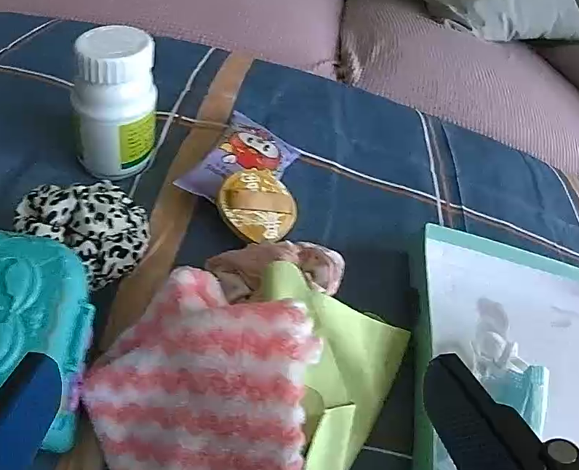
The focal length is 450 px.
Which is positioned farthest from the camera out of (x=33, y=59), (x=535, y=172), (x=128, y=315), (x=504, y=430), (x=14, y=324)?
(x=535, y=172)

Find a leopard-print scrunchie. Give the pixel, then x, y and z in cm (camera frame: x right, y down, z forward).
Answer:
(85, 227), at (-10.1, -0.4, 20.6)

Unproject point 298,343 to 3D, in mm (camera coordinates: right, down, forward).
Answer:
(4, 44, 179)

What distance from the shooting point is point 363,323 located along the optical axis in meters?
0.239

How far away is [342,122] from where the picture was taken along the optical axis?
15.93 inches

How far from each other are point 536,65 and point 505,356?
0.694 m

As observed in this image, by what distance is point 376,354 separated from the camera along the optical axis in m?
0.239

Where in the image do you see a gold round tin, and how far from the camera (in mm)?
(257,206), 278 mm

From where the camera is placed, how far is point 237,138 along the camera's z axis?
31.7 cm

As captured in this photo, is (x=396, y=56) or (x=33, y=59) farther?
(x=396, y=56)

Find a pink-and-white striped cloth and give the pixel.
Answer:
(205, 409)

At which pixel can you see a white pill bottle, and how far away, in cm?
[114,100], 25.1 cm

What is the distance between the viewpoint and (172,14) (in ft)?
1.664

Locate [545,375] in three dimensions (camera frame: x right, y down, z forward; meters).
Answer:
(0.160, 0.085, 0.234)

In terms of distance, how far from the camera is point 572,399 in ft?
0.882

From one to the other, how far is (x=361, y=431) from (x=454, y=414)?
0.134 m

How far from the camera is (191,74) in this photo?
1.294ft

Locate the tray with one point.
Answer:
(420, 387)

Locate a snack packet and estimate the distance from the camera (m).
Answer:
(252, 154), 0.317 m

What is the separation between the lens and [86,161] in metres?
0.286

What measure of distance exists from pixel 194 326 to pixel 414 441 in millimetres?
143

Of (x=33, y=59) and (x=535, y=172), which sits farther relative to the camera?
(x=535, y=172)

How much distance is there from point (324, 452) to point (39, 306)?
13.3 centimetres
